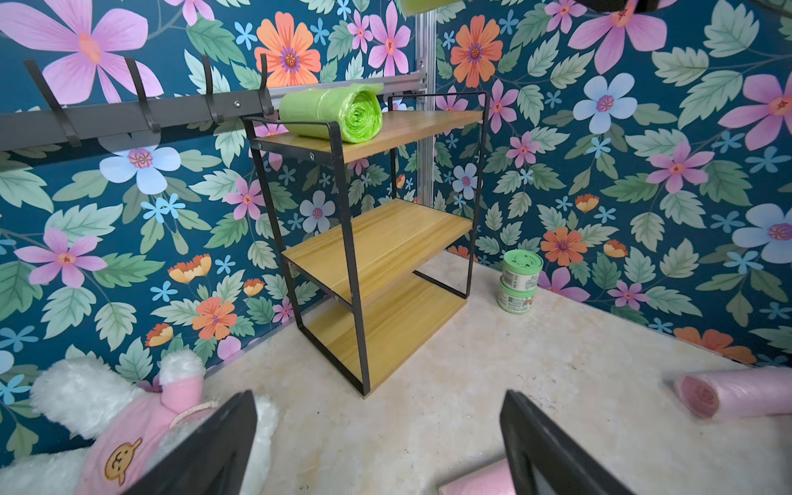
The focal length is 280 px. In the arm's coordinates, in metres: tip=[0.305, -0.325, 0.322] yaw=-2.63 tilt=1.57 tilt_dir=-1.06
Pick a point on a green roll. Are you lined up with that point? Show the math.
Green roll: pixel (347, 105)
Where the gripper would land if it went straight down: below the picture
Gap right in the picture: about -0.027 m
Gap up in the picture: about 0.236 m
Picture right, in the arm's axes = (cos(yaw), sin(yaw)) = (cos(-2.63), sin(-2.63)) = (-0.872, -0.490)
Picture up, in the arm's axes = (-sin(yaw), cos(yaw)) = (0.490, -0.872)
Move = gap right * picture right + gap up * picture up = -0.027 * (-0.872, -0.490) + 0.236 * (0.490, -0.872) = (0.139, -0.193) m
Goal = tip + move = (0.305, -0.325) + (0.139, -0.193) = (0.444, -0.518) m
Distance to move = sqrt(0.139^2 + (-0.193)^2) = 0.238 m
Lined up (within 0.02 m)? 0.238 >= 0.02, so no
